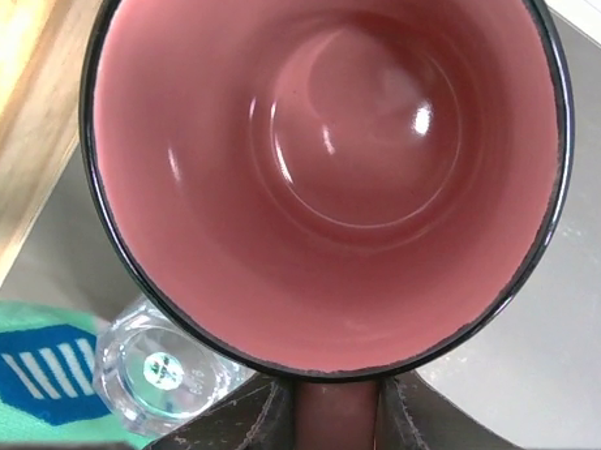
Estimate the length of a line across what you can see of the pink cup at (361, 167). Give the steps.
Actual size: about 8.4 cm
Opposite edges: (98, 167), (556, 167)
Apparent size = 556 - 98 = 458 px
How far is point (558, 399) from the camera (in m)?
0.223
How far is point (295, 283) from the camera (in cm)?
11.6
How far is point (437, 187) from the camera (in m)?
0.127
